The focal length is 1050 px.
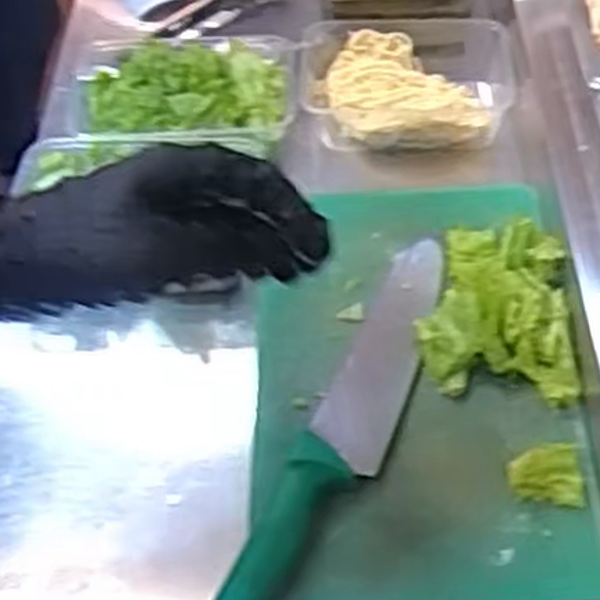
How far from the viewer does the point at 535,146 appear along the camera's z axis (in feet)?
2.65

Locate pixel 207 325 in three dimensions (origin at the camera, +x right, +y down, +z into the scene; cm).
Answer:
(-6.3, 1.7, 75.9)

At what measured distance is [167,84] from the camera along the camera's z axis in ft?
2.79

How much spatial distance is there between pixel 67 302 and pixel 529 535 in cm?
29.2

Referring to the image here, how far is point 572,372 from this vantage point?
0.64 meters

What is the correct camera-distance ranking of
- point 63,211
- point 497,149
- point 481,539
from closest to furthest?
point 63,211, point 481,539, point 497,149

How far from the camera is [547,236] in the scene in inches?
26.43

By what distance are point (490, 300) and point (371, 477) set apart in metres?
0.13

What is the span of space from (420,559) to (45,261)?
0.28 meters

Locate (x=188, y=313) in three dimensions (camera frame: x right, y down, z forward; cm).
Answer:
(-7.6, 0.8, 76.0)

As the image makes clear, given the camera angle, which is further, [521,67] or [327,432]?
[521,67]

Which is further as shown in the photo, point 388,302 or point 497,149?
point 497,149

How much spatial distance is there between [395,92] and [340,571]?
40.3 cm

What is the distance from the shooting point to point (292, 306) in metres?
0.71

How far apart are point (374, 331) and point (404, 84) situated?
25.4 cm

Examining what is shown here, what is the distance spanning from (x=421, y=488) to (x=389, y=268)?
170 millimetres

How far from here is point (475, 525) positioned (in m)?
0.60

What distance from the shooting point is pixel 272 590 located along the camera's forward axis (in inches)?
22.71

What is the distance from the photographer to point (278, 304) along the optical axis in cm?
71.8

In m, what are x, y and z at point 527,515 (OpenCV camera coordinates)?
(0.129, 0.122, 0.597)

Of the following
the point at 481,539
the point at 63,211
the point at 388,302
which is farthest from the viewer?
the point at 388,302

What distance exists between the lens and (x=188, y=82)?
0.85 m

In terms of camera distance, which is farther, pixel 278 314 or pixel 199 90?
pixel 199 90
